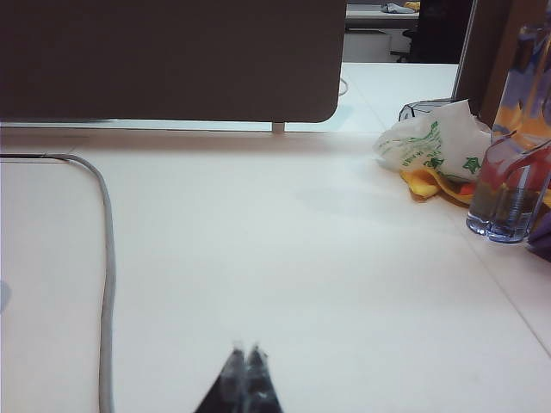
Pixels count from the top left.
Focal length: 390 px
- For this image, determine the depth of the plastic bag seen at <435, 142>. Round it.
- 46 cm
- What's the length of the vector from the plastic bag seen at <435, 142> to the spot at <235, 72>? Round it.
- 30 cm
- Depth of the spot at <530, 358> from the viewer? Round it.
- 27 cm
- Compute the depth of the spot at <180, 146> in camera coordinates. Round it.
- 61 cm
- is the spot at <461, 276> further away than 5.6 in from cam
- yes
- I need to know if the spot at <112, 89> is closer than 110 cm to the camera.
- yes
